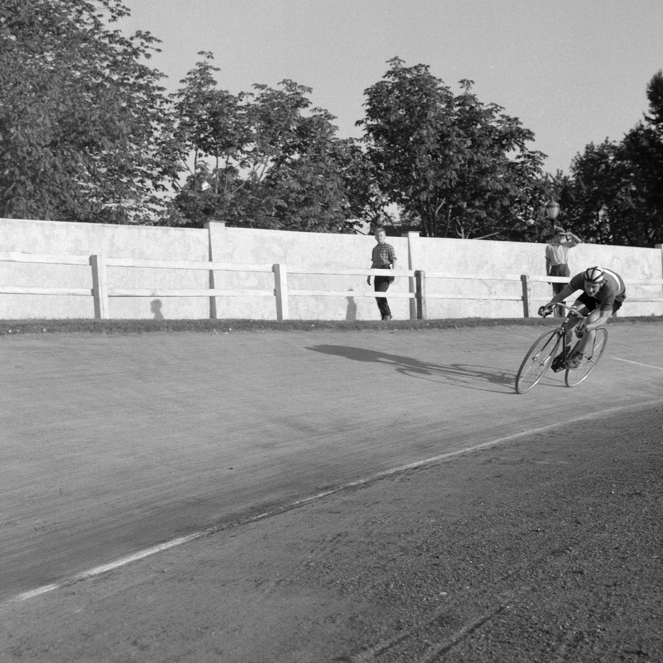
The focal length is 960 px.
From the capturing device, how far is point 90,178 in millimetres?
24858

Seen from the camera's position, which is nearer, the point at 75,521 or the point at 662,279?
the point at 75,521

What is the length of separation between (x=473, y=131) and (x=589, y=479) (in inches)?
1365

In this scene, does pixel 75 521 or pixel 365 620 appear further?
pixel 75 521

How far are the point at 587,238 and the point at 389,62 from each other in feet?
95.1

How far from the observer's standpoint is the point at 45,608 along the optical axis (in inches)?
172

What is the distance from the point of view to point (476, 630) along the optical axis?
12.5 feet

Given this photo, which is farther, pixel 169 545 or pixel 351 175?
pixel 351 175

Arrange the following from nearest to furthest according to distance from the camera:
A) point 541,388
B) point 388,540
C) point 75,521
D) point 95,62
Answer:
point 388,540, point 75,521, point 541,388, point 95,62

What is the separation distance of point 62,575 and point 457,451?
173 inches

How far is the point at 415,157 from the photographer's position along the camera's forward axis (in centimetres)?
3859

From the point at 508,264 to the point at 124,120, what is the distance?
11115 millimetres

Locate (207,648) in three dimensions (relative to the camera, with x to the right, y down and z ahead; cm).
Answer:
(-48, 122, 373)

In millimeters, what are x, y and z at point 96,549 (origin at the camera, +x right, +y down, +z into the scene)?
(-1340, 1242, 5541)

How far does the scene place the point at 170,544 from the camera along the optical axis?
5.49 meters

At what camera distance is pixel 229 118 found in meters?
30.8

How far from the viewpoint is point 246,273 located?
68.8 ft

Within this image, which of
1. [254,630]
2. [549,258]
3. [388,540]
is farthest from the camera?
[549,258]

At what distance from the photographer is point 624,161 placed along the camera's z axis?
60100 millimetres

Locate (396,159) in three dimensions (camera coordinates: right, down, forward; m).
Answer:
(2.65, -7.07, 39.33)

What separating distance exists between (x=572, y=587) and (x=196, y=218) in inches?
1024

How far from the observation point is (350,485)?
708 centimetres

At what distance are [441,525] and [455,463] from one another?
7.47ft
